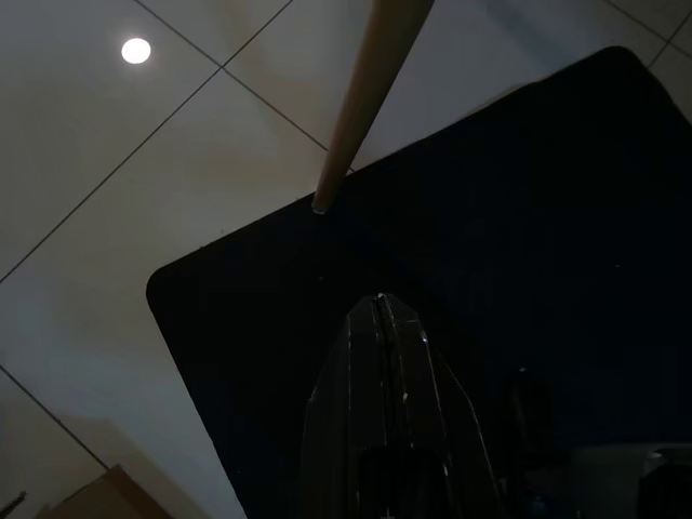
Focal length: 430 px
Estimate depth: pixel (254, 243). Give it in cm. The depth is 71.6 centimeters.
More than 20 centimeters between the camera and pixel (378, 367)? No
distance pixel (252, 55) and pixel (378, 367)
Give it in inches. Estimated: 32.7 inches.
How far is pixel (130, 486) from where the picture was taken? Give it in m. It's 0.619 meters away.
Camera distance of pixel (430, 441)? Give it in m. Maybe 0.068 meters.
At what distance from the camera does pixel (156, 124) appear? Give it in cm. I'd say 74.7 centimeters.
